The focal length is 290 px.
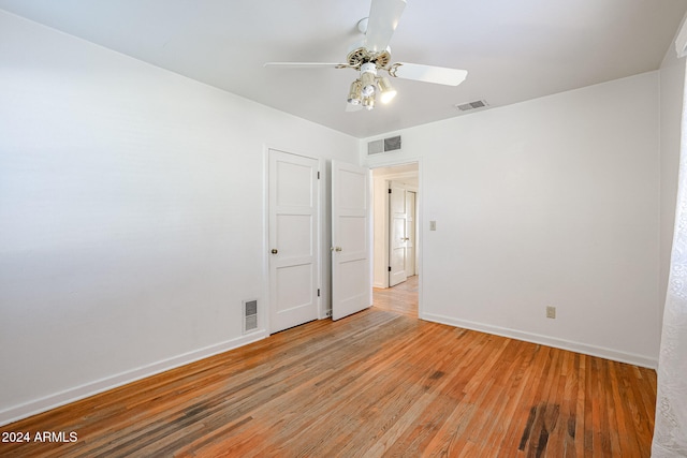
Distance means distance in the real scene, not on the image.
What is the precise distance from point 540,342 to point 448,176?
6.64 ft

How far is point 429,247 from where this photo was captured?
3.70m

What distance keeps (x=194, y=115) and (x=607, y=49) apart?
3298 millimetres

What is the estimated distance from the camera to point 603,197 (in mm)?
2666

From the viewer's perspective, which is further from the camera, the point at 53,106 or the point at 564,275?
the point at 564,275

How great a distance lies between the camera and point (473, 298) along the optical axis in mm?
3387

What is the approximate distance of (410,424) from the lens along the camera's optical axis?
1.79 metres

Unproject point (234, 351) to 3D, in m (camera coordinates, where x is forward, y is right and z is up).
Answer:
(2.81, -1.05, -1.18)

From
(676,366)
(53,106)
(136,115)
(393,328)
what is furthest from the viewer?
(393,328)

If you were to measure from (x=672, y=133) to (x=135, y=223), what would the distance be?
403cm

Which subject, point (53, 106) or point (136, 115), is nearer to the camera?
point (53, 106)

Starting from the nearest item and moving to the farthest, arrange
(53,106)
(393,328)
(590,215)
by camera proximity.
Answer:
(53,106) → (590,215) → (393,328)

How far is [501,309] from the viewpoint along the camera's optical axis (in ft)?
10.5

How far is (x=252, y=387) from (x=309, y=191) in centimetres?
219

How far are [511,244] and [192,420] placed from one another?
10.6 feet

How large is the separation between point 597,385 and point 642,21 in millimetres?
2508

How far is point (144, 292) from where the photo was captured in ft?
7.61

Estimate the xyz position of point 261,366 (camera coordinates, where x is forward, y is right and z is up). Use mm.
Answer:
(2516, -706, -1181)

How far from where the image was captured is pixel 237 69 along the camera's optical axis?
7.88 feet

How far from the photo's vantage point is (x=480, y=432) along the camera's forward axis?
1717mm

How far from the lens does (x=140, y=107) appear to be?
230cm

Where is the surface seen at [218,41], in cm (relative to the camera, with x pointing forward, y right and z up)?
(205, -87, 131)
